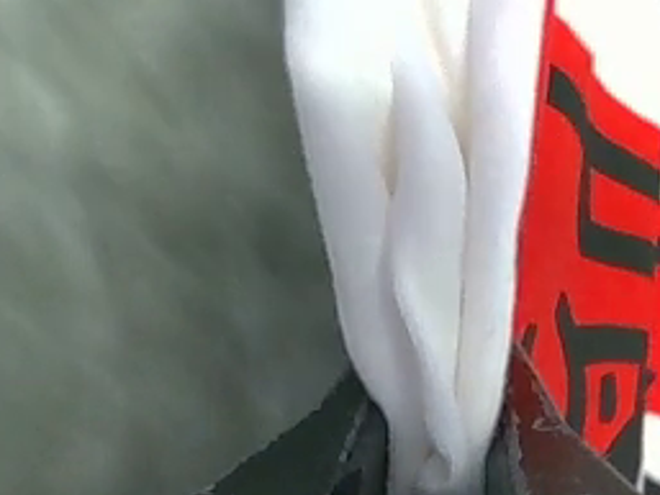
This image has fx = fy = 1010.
Input: Kindly provide the distance between point (368,239) and point (409,29). (in centimeters) Round it. Tell me briefly.
Output: I get 3 cm.
Input: Estimate the camera's range to point (409,29). (in centimeters) Round it. Tell me briefly.
Output: Depth: 14 cm.
Input: Which object has the greater depth, point (440,486) or point (204,155)? Tell me briefly.
Output: Point (204,155) is further away.
Input: Estimate depth: point (42,334). (in centimeters) Round it. Tell me briefly.
Output: Roughly 21 cm from the viewpoint.
